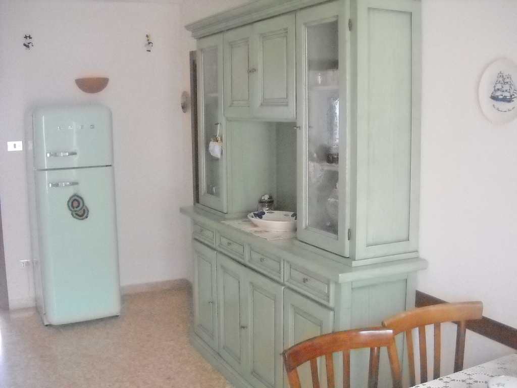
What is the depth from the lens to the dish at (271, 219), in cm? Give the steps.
Edge pixels: (247, 217), (296, 219)
Real span across the line of sight ≈ 29.3 cm
Apparent span = sqrt((296 - 247)^2 + (219 - 217)^2) = 49 px
Focal length ≈ 610 px
Distance from the camera = focal length * real span / apparent span = 610 * 29.3 / 49 = 364.8 cm
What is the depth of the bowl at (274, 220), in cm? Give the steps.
Edge pixels: (247, 217), (296, 217)
Real span across the line of sight ≈ 29.2 cm
Apparent span = 296 - 247 = 49 px
Distance from the camera = focal length * real span / apparent span = 610 * 29.2 / 49 = 363.5 cm
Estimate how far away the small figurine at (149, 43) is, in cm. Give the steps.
Edge pixels: (149, 35), (148, 52)
Real span across the line of sight ≈ 14.8 cm
Apparent span = sqrt((149 - 148)^2 + (52 - 35)^2) = 17 px
Distance from the camera = focal length * real span / apparent span = 610 * 14.8 / 17 = 531.1 cm
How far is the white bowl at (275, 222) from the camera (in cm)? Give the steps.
Edge pixels: (247, 217), (296, 219)
Real span across the line of sight ≈ 29.3 cm
Apparent span = sqrt((296 - 247)^2 + (219 - 217)^2) = 49 px
Distance from the camera = focal length * real span / apparent span = 610 * 29.3 / 49 = 364.8 cm
